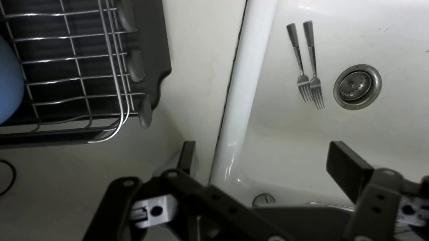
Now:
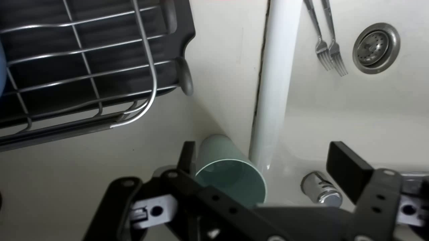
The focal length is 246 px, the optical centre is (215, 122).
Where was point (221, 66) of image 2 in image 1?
[193, 96]
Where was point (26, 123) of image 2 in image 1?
[37, 125]
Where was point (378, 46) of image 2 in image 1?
[362, 84]
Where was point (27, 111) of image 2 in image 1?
[38, 116]
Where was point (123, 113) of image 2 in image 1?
[103, 130]
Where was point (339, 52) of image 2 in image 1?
[319, 87]
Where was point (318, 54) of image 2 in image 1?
[299, 86]
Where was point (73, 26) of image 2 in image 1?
[76, 59]
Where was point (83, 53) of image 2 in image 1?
[81, 79]
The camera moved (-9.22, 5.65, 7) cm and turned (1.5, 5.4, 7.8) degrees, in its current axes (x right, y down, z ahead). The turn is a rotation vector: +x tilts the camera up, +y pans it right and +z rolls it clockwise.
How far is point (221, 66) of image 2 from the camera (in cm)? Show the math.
Match in image 1: (193, 96)
Lens distortion: small
With the camera's turn undone = (193, 96) rotated by (-1.5, -5.4, -7.8) degrees = (167, 107)
Parallax in x = 167 - 221 = -54 px
Pixels from centre = 167 - 215 = -48 px
Depth = (focal length * move right - pixels from centre * move ahead) / parallax = (246 * (-9.22) - (-48) * 7) / (-54) = (-2268.12 - (-336)) / (-54) = -1932.12 / (-54) = 35.8 cm
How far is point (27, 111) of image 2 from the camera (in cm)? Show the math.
Match in image 1: (38, 116)
Lens distortion: small
With the camera's turn undone = (38, 116) rotated by (-1.5, -5.4, -7.8) degrees = (1, 150)
Parallax in y = 150 - 111 = 39 px
Pixels from centre = 150 - 122 = 28 px
Depth = (focal length * move down - pixels from centre * move ahead) / parallax = (246 * 5.65 - 28 * 7) / 39 = (1389.9 - 196) / 39 = 1193.9 / 39 = 30.6 cm
